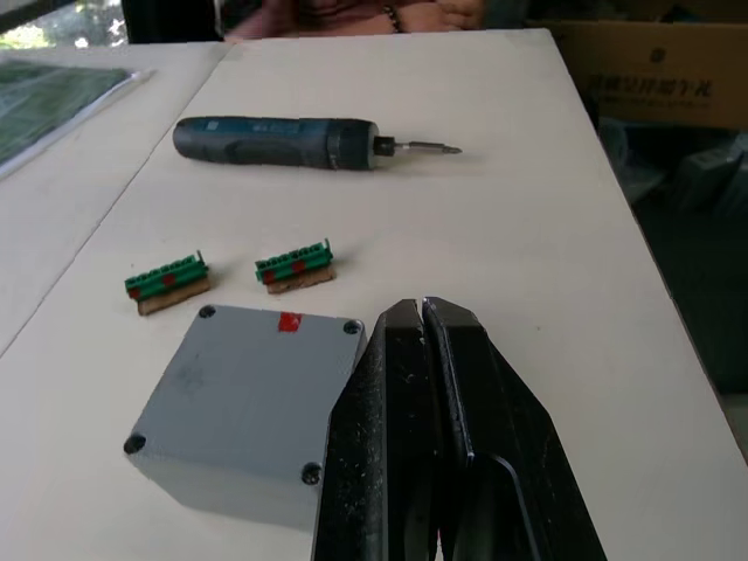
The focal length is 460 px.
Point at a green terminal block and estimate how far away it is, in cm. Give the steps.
Location: (278, 268)
Edges: (256, 275), (330, 251)
Apparent size = sqrt((330 - 256)^2 + (275 - 251)^2) = 78 px
Actual size ≈ 4.7 cm
Distance = focal length * actual size / apparent size = 460 * 4.7 / 78 = 27.7 cm
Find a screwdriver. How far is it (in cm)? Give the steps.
Location: (312, 143)
Edges: (173, 136), (458, 148)
Apparent size = sqrt((458 - 173)^2 + (148 - 136)^2) = 285 px
Actual size ≈ 23.5 cm
Distance = focal length * actual size / apparent size = 460 * 23.5 / 285 = 37.9 cm
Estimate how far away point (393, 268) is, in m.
0.29
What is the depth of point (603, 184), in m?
0.35
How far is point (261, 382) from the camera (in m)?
0.18
